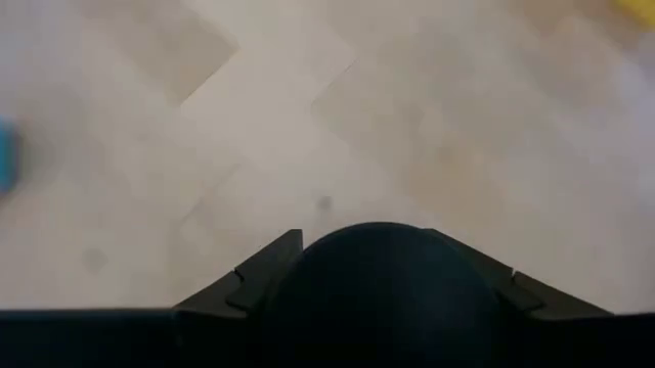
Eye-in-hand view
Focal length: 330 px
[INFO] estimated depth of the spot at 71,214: 0.154 metres
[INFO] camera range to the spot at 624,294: 0.182 metres
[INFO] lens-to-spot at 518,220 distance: 0.183 metres
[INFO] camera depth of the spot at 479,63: 0.204 metres
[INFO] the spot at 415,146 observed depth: 0.185 metres
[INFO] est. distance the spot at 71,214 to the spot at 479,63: 0.237 metres
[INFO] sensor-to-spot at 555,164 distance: 0.195 metres
